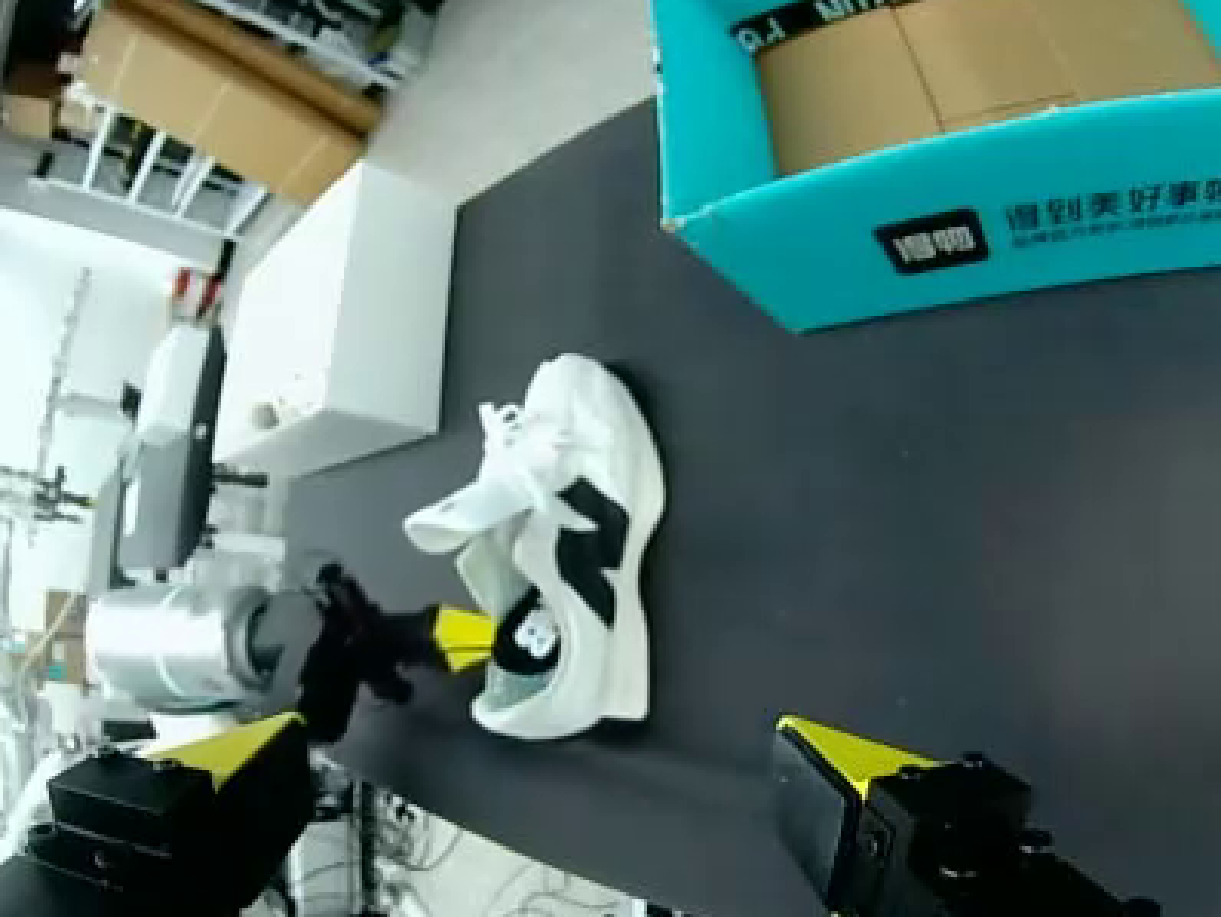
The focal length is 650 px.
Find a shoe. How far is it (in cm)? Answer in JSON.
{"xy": [550, 529], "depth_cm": 43.1}
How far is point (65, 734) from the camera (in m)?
3.415
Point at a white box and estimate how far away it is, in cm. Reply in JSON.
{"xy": [338, 314], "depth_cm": 61.6}
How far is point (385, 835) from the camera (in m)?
1.919
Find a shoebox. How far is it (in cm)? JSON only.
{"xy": [986, 59], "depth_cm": 30.5}
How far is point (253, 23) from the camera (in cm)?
241.7
